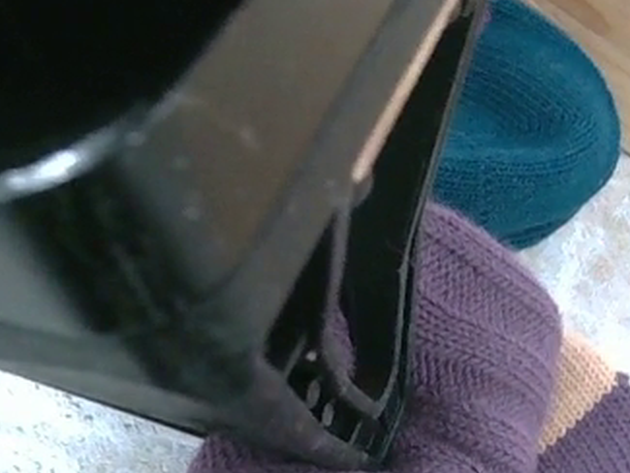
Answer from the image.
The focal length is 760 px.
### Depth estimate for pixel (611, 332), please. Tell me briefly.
Looks like 16.1 cm.

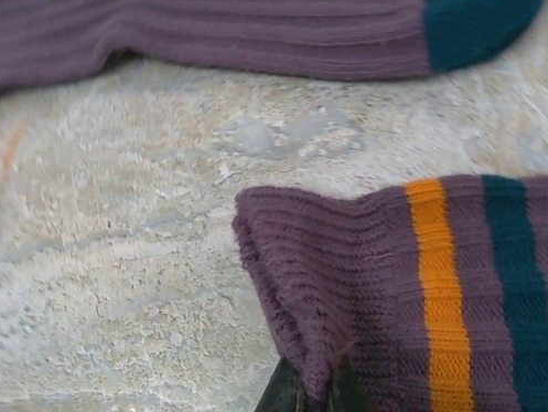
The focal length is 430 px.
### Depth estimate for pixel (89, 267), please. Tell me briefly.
Looks like 15.1 cm.

